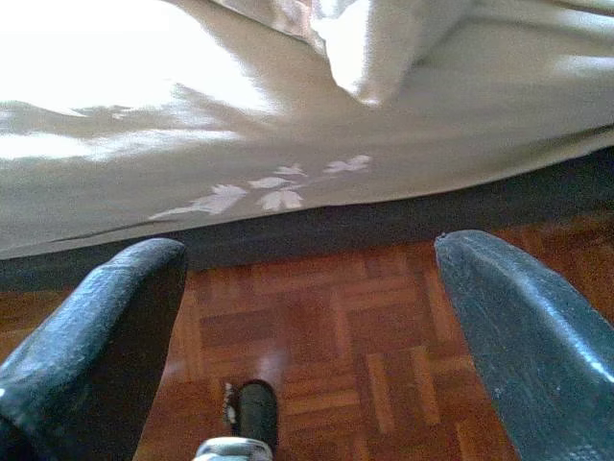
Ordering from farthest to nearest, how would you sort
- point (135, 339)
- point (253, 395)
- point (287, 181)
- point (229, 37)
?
point (253, 395) > point (287, 181) > point (229, 37) > point (135, 339)

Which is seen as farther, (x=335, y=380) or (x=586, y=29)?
(x=335, y=380)

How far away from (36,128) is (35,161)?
33 millimetres

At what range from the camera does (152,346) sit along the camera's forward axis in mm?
78

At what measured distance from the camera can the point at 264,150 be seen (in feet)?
1.082

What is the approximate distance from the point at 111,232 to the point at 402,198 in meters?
0.341

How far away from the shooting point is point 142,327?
7.3 cm

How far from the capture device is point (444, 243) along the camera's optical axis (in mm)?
100

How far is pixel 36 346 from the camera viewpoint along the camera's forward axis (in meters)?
0.057

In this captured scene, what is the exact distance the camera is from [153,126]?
0.298 meters

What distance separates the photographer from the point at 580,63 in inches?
11.62

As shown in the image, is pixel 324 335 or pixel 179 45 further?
pixel 324 335

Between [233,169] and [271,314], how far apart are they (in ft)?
1.332

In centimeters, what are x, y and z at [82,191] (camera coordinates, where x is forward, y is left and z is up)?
(35.0, 20.2, 3.3)

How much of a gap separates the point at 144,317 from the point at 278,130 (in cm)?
25.5

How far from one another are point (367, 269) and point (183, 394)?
1.302 ft

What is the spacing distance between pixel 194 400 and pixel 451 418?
1.496 feet

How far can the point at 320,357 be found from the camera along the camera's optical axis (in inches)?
27.11

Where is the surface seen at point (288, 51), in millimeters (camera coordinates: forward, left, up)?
(261, 10, 121)

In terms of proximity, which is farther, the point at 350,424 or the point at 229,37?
the point at 350,424

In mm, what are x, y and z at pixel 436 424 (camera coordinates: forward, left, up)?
(674, -236, -347)

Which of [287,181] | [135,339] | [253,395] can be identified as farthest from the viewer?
[253,395]

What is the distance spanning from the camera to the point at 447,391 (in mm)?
684
